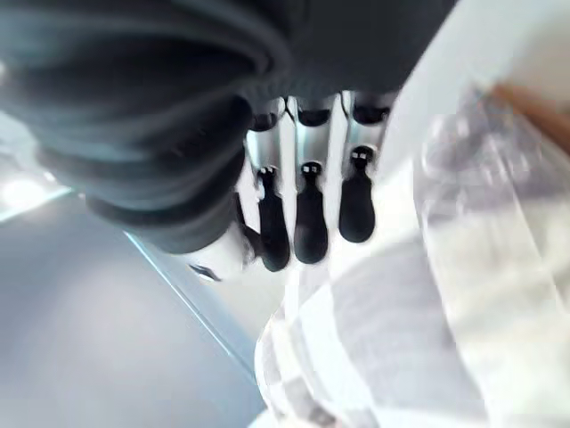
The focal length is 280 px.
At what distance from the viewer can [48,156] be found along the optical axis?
0.221 feet

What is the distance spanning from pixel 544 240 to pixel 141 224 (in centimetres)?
23.6

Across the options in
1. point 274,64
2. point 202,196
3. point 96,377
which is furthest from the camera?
point 96,377

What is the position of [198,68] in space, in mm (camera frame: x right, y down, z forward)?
(-14, -30, 53)

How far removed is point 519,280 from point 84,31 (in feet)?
0.81

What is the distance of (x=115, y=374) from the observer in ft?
3.43

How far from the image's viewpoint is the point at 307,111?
0.12m

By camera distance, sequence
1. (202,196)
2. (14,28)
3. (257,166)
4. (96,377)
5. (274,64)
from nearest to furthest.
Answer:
(14,28) < (274,64) < (202,196) < (257,166) < (96,377)

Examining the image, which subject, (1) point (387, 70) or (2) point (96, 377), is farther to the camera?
(2) point (96, 377)

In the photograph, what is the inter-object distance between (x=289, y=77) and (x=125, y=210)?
0.190 ft

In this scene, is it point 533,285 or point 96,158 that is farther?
point 533,285

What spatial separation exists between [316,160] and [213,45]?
0.292 ft

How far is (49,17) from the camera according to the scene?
0.04m

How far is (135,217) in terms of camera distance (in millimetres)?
83

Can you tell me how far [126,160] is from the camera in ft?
0.21

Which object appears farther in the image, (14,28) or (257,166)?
(257,166)

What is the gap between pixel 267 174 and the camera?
14.1 cm

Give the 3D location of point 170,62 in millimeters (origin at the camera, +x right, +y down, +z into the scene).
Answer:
(-18, -30, 51)

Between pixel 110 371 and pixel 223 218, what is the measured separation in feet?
3.99

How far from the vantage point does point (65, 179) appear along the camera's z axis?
7.3 cm

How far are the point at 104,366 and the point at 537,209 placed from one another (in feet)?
4.21

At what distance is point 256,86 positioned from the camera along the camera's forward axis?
0.221ft

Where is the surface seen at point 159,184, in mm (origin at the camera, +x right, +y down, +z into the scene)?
(-28, -11, 72)
